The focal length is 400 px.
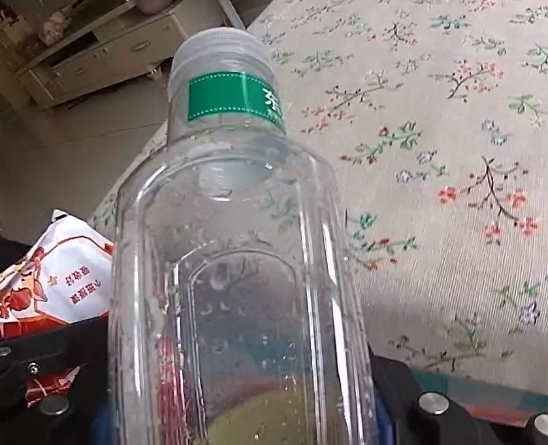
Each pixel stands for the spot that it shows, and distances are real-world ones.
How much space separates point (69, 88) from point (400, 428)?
104.02 inches

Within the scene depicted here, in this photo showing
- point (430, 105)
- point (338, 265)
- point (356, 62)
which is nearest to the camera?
point (338, 265)

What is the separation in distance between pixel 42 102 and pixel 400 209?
9.825ft

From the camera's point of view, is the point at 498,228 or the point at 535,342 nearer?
the point at 535,342

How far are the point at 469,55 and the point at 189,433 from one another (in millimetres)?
303

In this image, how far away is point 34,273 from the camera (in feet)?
0.452

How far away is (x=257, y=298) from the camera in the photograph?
0.256ft

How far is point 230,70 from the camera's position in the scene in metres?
0.123

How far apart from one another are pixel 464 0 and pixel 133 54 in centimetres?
177.3

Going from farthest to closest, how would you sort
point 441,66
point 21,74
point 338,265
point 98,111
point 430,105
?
point 21,74 → point 98,111 → point 441,66 → point 430,105 → point 338,265

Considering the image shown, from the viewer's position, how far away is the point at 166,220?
8.6cm

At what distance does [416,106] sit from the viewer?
0.800 feet

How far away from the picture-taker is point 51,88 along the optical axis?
89.70 inches

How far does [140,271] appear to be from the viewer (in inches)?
3.22

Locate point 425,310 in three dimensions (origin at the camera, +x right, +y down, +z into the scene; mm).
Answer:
(65, 37, 160)

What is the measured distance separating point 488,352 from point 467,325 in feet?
0.067

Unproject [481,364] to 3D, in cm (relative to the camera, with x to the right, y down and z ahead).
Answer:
(9.7, 6.5, 16.0)

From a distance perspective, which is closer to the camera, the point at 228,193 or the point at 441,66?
the point at 228,193

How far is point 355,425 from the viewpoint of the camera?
2.71 inches

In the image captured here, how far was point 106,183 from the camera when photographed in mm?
1361

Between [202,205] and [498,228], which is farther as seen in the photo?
[498,228]

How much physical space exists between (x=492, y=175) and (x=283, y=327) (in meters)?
0.160

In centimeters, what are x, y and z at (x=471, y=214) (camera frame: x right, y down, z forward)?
(9.3, -0.4, 17.3)
